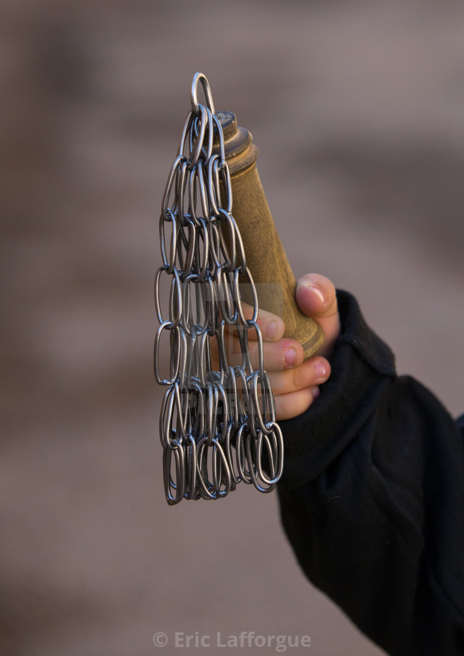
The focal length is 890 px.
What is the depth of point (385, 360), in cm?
49.5
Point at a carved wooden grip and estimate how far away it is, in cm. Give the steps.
Pixel: (263, 239)
Opposite edges: (222, 112), (304, 358)
Size in pixels = √((304 − 222)² + (358 − 112)²) = 259 px
Actual size ≈ 11.1 cm
Distance = focal length × actual size / size in pixels = 890 × 11.1 / 259 = 38.1 cm
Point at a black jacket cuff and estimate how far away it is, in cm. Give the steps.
Pixel: (338, 398)
Opposite edges: (295, 487), (369, 329)
Size in pixels = √((369 − 295)² + (487 − 329)²) = 174 px
Actual size ≈ 9.1 cm
Distance = focal length × actual size / size in pixels = 890 × 9.1 / 174 = 46.5 cm
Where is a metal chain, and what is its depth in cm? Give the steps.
Pixel: (203, 322)
Opposite edges: (194, 76), (220, 496)
Size in pixels = √((220 − 194)² + (496 − 76)²) = 421 px
Actual size ≈ 17.0 cm
Distance = focal length × actual size / size in pixels = 890 × 17.0 / 421 = 35.9 cm
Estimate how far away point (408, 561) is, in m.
0.492
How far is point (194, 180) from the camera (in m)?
0.350
